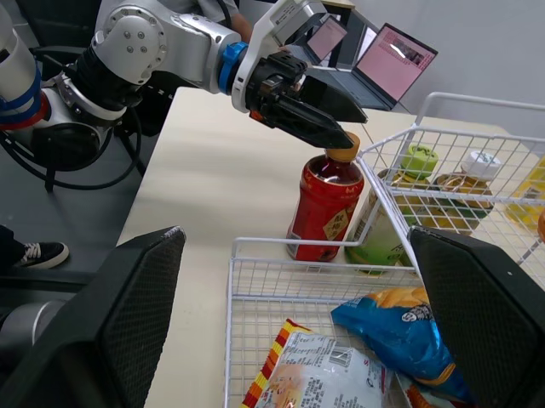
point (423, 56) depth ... 108.2 centimetres
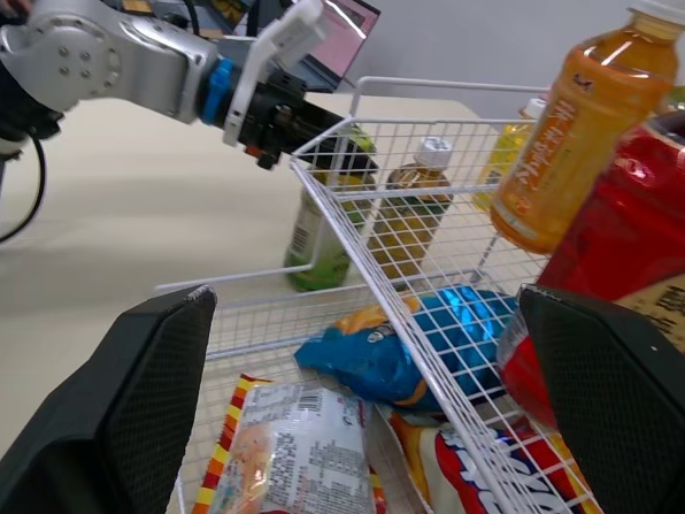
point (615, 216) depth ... 14.6 centimetres
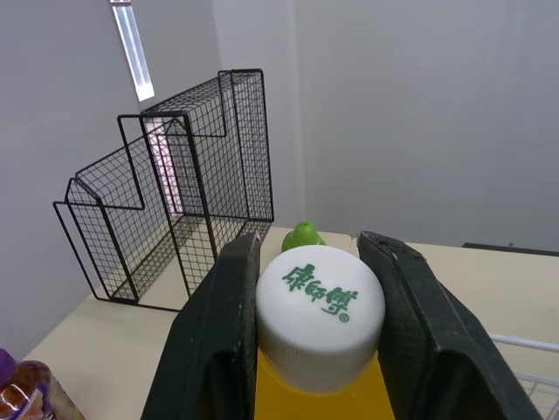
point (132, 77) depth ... 78.1 centimetres
